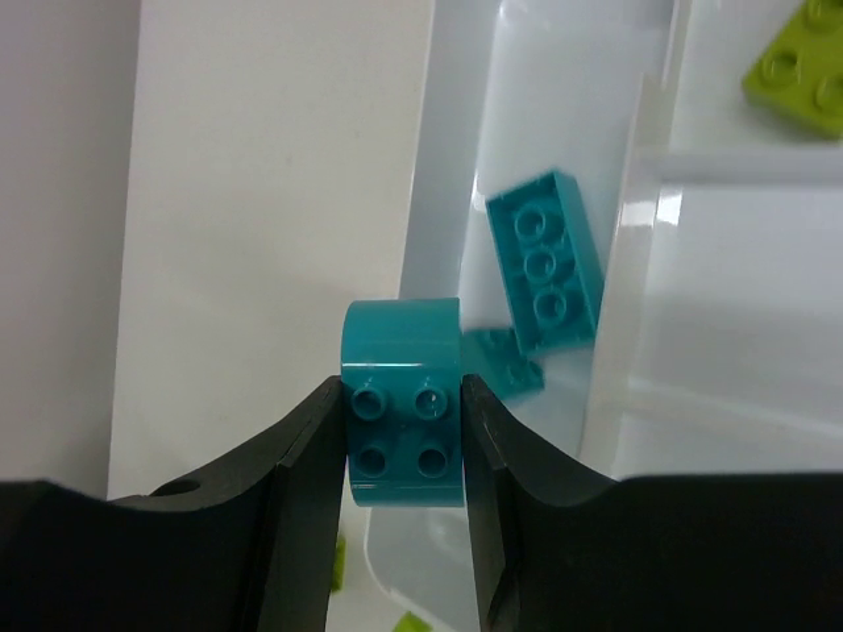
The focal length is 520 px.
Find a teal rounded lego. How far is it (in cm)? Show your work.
Pixel: (402, 345)
Edge pixels: (401, 301), (403, 505)
Span in the image = sqrt((403 - 401)^2 + (505 - 301)^2) = 204 px
Actual span ≈ 5.7 cm
Depth = focal length * actual span / span in the image = 520 * 5.7 / 204 = 14.5 cm
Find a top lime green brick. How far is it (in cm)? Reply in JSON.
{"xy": [794, 79], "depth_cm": 14.3}
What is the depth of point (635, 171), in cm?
16.2
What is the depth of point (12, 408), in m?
0.513
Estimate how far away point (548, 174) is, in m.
0.190
